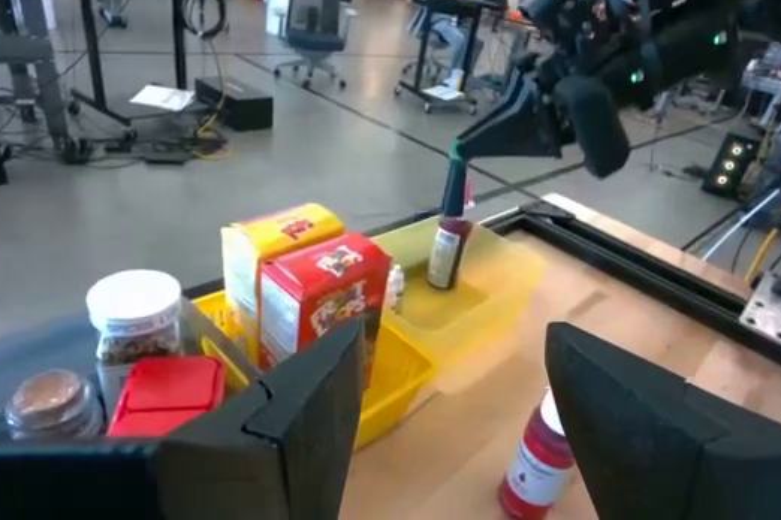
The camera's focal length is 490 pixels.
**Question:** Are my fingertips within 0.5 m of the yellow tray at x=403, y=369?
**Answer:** yes

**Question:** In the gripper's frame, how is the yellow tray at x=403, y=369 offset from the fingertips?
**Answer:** 0.018 m to the left, 0.140 m down, 0.202 m forward

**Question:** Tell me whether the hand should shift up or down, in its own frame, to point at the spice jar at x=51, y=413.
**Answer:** down

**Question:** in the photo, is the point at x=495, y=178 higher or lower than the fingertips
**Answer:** higher

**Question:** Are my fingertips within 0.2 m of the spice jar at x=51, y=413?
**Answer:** no

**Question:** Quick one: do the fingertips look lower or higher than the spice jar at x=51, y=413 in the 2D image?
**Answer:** higher

